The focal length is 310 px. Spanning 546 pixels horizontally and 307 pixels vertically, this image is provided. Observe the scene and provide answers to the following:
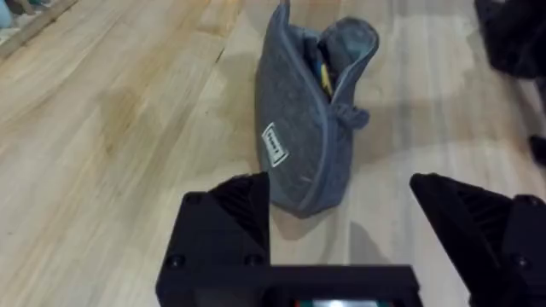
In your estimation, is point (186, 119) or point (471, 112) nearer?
point (186, 119)

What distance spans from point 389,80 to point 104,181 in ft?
1.186

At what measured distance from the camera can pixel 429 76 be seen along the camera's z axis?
43.7 centimetres

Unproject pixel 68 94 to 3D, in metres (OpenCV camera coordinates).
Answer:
(-0.209, -0.065, 0.322)

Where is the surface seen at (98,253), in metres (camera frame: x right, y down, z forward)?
(-0.138, 0.078, 0.248)

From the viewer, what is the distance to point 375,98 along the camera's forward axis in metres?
0.396

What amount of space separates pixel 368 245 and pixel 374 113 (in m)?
0.168

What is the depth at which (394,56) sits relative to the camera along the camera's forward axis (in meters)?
0.448

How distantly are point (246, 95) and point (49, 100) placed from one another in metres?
0.201

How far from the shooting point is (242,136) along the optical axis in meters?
0.330

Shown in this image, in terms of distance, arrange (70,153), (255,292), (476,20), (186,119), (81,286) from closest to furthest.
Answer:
(255,292) → (81,286) → (70,153) → (186,119) → (476,20)

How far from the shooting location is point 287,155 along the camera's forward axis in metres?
0.267

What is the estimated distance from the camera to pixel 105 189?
0.276 meters

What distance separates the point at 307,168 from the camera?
0.821 ft

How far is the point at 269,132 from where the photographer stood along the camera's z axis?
0.937ft

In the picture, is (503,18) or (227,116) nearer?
(227,116)

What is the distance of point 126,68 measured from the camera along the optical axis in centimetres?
35.3

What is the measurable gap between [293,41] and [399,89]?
20.5 centimetres

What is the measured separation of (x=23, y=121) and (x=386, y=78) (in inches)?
16.44

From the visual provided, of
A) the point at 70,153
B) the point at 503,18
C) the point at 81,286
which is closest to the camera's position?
the point at 81,286

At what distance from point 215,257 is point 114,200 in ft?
0.727

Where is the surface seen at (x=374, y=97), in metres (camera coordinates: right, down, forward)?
(0.132, -0.075, 0.396)
